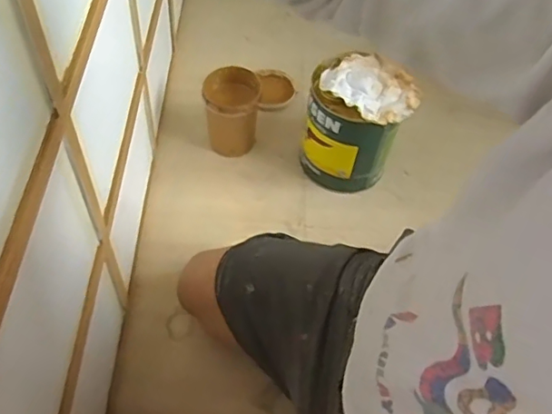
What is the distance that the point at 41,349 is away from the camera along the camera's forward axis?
1.507ft

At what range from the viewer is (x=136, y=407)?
797mm

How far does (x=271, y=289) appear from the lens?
2.256 ft

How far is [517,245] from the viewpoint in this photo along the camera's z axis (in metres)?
0.267

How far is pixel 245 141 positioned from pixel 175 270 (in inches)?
11.39

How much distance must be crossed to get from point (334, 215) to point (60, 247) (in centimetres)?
57.9

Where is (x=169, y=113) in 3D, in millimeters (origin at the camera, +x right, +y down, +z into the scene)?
(-231, -201, 1120)

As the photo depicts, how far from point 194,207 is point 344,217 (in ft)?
0.892

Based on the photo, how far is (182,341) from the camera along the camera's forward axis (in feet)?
2.760

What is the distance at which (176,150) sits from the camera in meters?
1.008

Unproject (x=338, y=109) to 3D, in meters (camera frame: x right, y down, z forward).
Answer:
(0.097, -0.157, 0.854)

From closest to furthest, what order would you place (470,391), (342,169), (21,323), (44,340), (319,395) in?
(470,391)
(21,323)
(44,340)
(319,395)
(342,169)

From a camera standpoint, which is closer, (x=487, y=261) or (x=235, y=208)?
(x=487, y=261)

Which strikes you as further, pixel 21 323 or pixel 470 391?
pixel 21 323

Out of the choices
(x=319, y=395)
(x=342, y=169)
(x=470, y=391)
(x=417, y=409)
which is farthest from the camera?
(x=342, y=169)

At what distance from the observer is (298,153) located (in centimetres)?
106.5

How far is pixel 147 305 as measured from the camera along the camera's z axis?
2.843ft

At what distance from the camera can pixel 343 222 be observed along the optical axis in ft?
3.239

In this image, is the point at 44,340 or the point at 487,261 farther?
the point at 44,340

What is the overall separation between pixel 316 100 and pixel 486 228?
60.4cm

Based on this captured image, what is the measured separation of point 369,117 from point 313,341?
1.244 ft

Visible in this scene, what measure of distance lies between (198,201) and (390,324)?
2.008 feet

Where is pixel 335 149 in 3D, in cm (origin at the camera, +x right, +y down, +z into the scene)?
(9.9, -10.1, 92.7)
